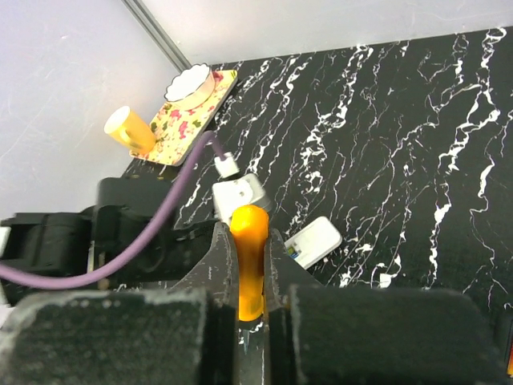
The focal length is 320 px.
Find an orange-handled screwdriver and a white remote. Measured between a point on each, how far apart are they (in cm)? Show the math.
Orange-handled screwdriver: at (250, 220), depth ≈ 12.0 cm
White remote: at (319, 238), depth ≈ 41.7 cm
Difference in the image plane ≈ 9.5 cm
Depth difference = 41.7 − 12.0 = 29.7 cm
Total distance = √(difference in the image plane² + depth difference²) = √(9.5² + 29.7²) = 31.2 cm
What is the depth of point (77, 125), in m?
0.742
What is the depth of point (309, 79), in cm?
65.0
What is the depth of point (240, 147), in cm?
63.5
